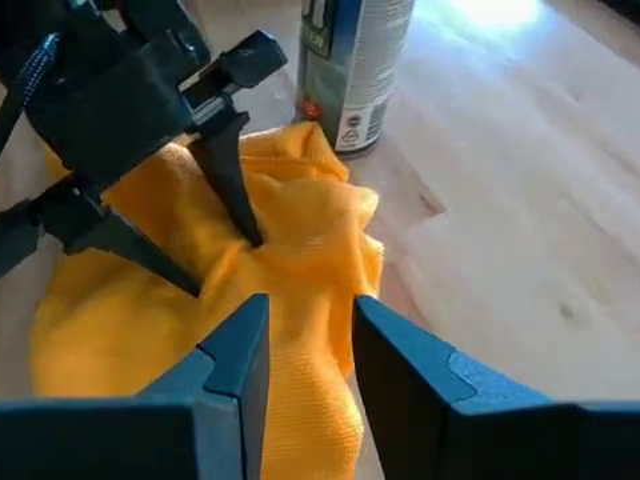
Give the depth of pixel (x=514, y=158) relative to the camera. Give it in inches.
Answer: 13.4 inches
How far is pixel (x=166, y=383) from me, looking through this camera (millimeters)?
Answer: 61 millimeters
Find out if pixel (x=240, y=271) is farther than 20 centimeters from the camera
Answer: yes
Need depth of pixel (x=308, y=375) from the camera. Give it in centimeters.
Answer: 19.9 centimeters
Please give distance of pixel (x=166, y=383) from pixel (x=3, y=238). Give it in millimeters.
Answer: 165 millimeters
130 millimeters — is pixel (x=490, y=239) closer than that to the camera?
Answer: no
